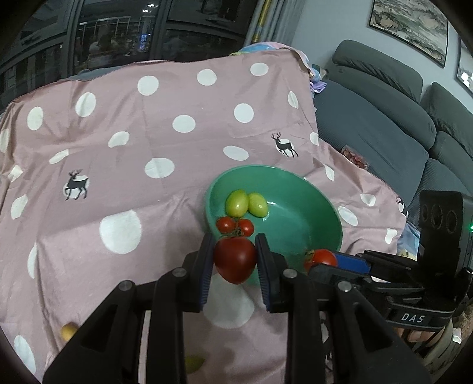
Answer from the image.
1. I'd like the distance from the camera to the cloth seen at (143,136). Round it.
0.43 m.
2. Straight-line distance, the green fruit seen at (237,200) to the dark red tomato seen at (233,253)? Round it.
0.20 m.
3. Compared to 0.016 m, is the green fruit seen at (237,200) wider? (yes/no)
Yes.
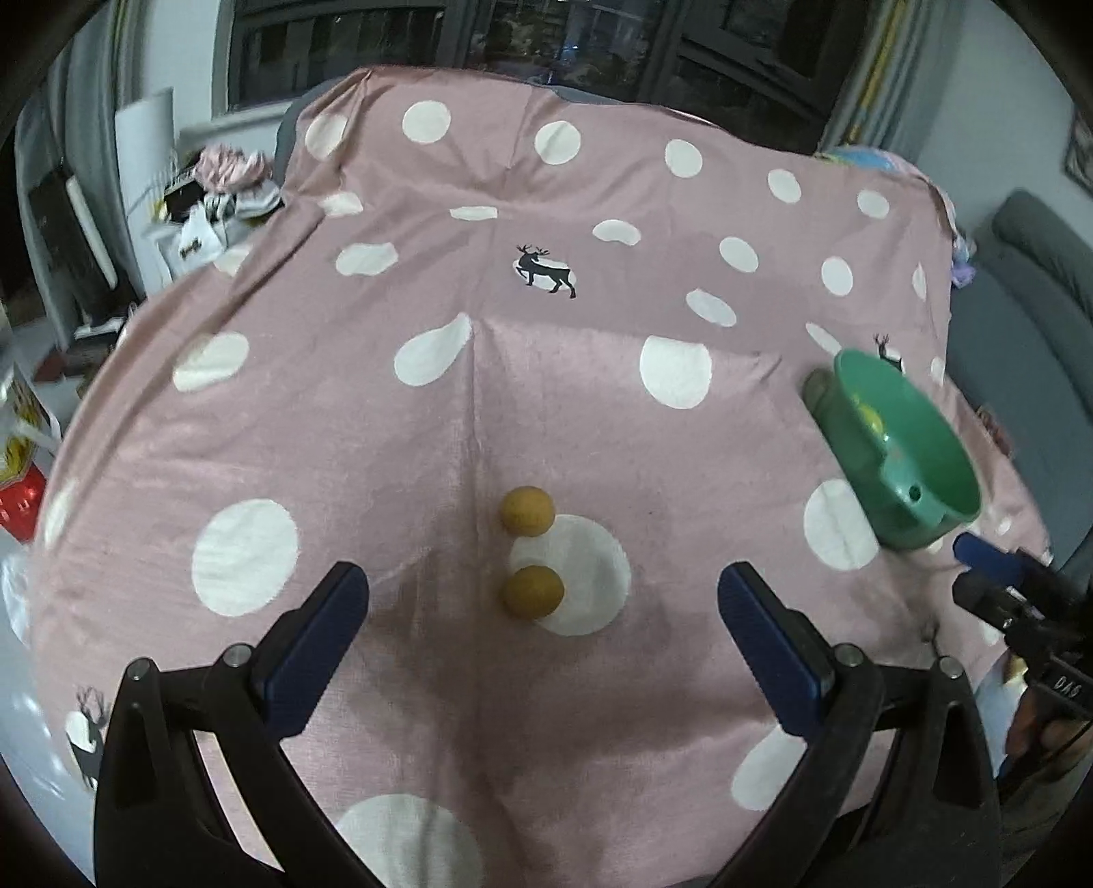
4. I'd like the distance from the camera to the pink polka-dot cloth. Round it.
0.37 m.
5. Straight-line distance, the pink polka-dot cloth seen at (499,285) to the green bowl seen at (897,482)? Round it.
0.37 m.
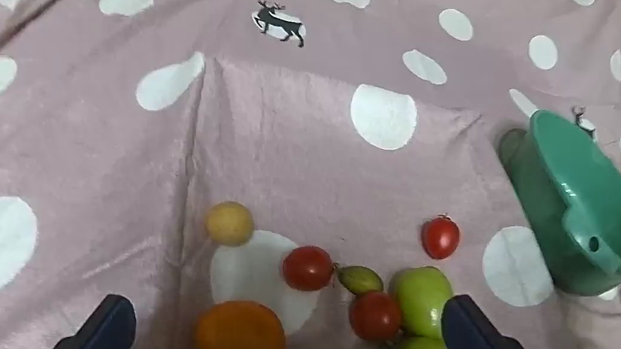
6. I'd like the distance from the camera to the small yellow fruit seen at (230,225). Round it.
0.21 m.
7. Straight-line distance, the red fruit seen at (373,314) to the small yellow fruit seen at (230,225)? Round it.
0.10 m.
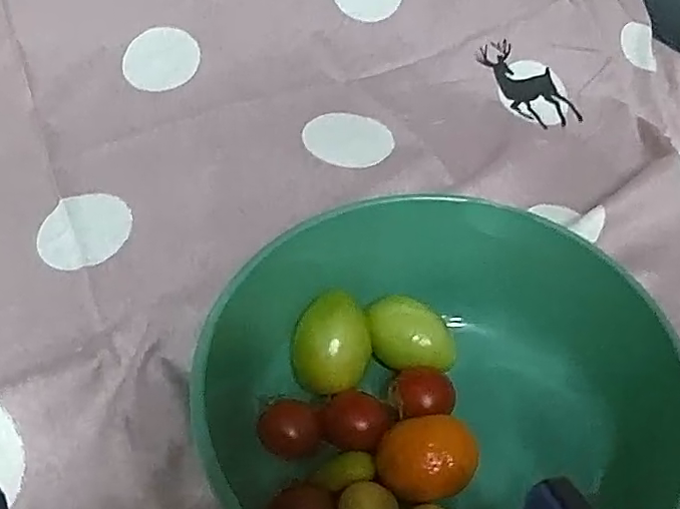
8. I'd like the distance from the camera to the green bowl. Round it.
0.29 m.
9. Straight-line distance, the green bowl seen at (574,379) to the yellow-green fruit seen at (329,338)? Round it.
0.13 m.
